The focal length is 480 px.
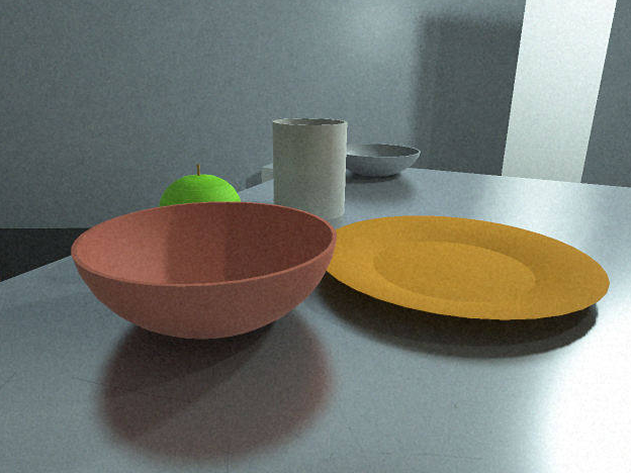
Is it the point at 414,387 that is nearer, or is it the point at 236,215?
the point at 414,387

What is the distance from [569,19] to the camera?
5.404 ft

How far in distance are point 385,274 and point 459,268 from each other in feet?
0.225

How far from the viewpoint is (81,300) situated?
0.360m

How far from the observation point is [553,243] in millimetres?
452

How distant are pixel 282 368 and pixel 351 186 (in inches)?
19.27

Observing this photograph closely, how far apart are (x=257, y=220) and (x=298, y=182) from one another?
152mm

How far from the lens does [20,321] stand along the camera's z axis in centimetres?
32.8

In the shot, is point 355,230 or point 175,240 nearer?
point 175,240

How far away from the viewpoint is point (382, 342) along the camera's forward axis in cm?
31.0

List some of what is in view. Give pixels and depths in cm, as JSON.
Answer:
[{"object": "bowl", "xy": [205, 257], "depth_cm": 39.9}, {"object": "plate", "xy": [466, 268], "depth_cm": 42.0}, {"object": "mug", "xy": [309, 165], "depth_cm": 54.0}]

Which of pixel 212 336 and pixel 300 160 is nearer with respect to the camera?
pixel 212 336

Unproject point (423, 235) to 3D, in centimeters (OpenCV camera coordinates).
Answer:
(11.1, -0.1, 49.4)

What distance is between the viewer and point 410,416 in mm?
242

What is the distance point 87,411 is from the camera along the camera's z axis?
0.795ft

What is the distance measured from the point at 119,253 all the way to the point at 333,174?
272 mm

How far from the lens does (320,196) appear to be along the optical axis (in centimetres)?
55.4

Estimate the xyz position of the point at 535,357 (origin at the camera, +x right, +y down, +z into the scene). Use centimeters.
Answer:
(13.6, 7.5, 29.6)
